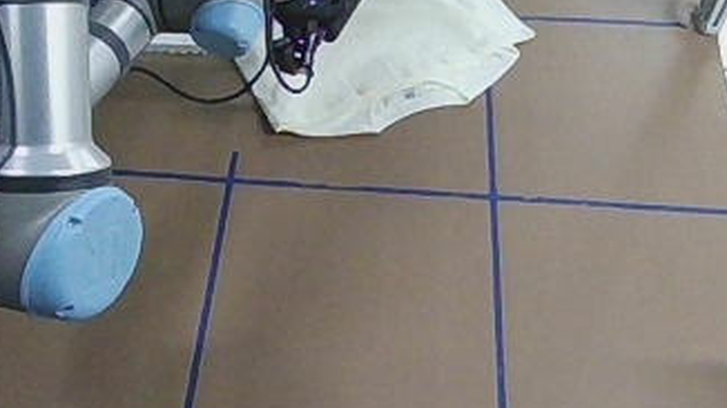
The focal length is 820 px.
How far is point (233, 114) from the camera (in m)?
1.32
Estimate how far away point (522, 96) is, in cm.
135.2
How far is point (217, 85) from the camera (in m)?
1.36
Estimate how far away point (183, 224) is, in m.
1.20
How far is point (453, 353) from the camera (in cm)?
108.8
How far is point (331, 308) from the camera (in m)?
1.13
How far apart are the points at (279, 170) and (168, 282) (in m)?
0.24
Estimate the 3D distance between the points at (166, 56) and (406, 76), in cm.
41.0
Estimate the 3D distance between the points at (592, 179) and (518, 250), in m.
0.18
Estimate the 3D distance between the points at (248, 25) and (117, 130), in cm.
45.1
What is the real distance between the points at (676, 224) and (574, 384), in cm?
31.6
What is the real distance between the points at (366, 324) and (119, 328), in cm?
33.2
